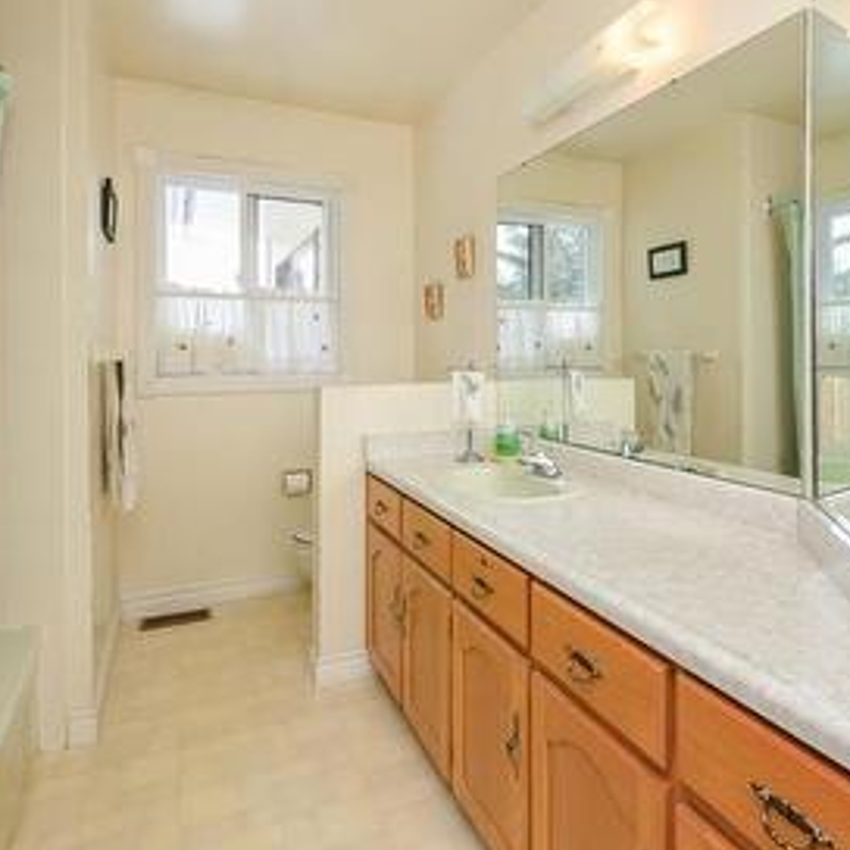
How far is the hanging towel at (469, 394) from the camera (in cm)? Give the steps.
Endpoints: (469, 369), (469, 425)
True span: about 21.5 cm
Span in pixels = 425 - 369 = 56 px
Focal length: about 600 px
Distance from the camera = focal length * true span / span in pixels = 600 * 21.5 / 56 = 230.4 cm
